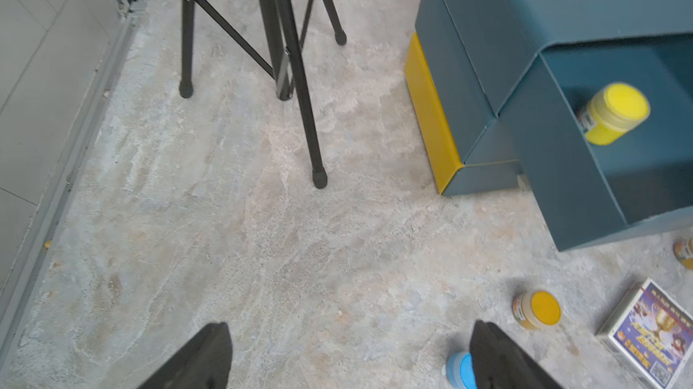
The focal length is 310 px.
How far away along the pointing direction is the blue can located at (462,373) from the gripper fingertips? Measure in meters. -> ~0.101 meters
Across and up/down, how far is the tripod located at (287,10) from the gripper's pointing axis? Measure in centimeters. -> 5.4 centimeters left, then 7.3 centimeters up
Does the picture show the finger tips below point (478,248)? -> Yes
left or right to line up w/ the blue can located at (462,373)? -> Right
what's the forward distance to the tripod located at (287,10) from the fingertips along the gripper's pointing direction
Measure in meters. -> ~0.218 meters
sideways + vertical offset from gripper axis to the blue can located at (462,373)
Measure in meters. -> 0.097 meters right, then 0.195 meters down
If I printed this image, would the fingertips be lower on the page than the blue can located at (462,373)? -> No
